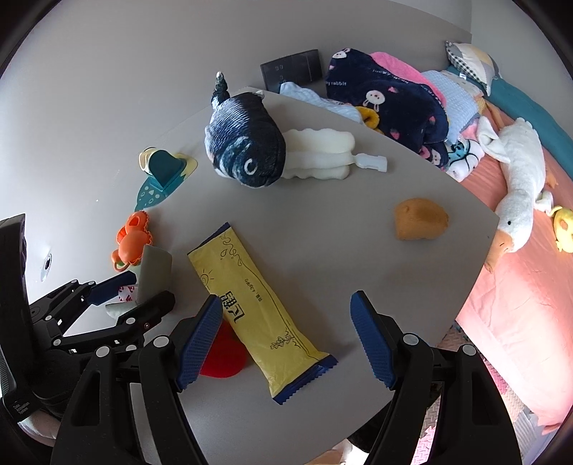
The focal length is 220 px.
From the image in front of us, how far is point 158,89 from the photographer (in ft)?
0.893

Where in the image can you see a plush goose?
(519, 186)

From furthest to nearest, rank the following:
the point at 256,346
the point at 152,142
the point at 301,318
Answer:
the point at 152,142
the point at 301,318
the point at 256,346

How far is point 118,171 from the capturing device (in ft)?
1.028

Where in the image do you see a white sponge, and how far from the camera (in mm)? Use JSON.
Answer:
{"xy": [319, 154], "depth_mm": 189}

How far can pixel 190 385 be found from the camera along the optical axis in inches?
5.24

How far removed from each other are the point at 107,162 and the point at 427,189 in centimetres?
49.4

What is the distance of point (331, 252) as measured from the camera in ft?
0.559

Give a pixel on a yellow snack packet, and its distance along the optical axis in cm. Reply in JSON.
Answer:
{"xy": [251, 304], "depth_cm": 14.3}

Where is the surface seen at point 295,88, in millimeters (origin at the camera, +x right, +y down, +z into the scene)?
(22, -348, 418)

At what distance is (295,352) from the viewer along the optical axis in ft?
0.396

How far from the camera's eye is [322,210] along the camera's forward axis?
191mm

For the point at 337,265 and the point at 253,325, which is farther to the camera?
the point at 337,265

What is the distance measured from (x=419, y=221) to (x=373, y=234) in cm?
4.3

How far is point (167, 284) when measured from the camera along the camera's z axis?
15.9 centimetres

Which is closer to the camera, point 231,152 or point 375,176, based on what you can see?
point 231,152

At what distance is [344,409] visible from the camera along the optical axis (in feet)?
0.370

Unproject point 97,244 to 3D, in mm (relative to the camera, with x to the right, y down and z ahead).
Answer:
(-269, 6, 229)

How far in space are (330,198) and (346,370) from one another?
144mm

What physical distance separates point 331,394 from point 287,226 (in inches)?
5.45
